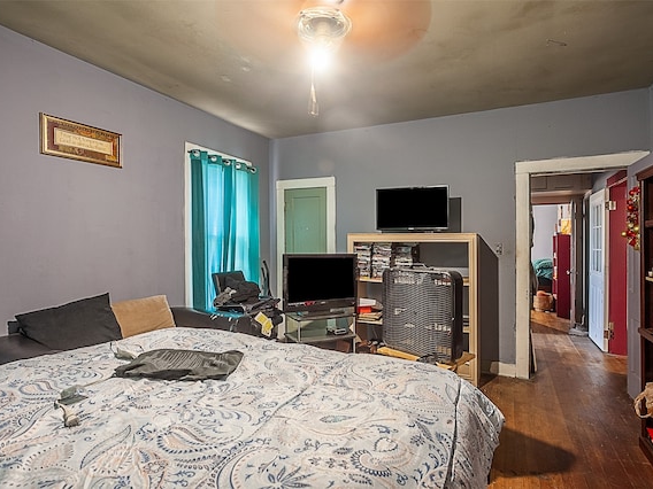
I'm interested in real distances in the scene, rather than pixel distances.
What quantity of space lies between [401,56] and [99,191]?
236cm

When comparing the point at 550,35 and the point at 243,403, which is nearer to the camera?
the point at 243,403

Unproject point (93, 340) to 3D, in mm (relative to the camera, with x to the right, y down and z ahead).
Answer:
(-1407, 581, 2374)

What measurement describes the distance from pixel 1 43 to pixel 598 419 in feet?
15.2

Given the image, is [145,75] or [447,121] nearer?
[145,75]

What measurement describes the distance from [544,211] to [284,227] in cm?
723

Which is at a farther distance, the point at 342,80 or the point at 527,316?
the point at 527,316

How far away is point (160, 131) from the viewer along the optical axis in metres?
3.36

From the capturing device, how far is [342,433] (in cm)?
109

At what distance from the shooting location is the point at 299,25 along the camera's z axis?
207 cm

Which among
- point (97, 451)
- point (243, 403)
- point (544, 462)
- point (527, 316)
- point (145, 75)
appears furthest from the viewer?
point (527, 316)

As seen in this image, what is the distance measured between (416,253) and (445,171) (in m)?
0.91

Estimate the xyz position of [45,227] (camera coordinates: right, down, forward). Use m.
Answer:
(-1.82, -0.11, 2.55)

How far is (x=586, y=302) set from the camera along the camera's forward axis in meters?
5.58

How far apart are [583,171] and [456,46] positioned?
1.93 metres

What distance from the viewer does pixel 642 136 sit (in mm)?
3239

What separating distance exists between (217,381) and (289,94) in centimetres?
260

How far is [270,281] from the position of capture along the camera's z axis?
483 centimetres

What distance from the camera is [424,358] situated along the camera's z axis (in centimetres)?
281

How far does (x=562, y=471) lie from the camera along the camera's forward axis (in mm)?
2164

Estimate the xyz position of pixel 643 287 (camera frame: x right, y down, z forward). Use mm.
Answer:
(1977, 269, 2377)

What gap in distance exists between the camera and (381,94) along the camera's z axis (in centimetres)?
335

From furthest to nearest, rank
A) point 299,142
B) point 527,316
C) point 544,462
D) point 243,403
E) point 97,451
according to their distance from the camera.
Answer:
point 299,142, point 527,316, point 544,462, point 243,403, point 97,451
